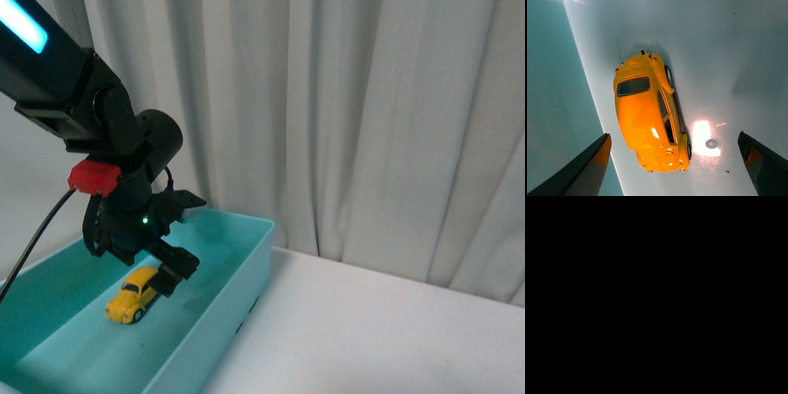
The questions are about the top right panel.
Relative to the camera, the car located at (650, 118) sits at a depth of 10.7 cm.
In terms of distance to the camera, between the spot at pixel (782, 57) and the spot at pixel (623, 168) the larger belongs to the spot at pixel (623, 168).
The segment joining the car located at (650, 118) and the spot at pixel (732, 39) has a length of 8.5 cm.
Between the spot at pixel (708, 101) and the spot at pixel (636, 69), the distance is 6.7 cm.
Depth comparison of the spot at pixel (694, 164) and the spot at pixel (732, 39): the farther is the spot at pixel (694, 164).
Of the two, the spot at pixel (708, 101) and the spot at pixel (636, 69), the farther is the spot at pixel (708, 101).
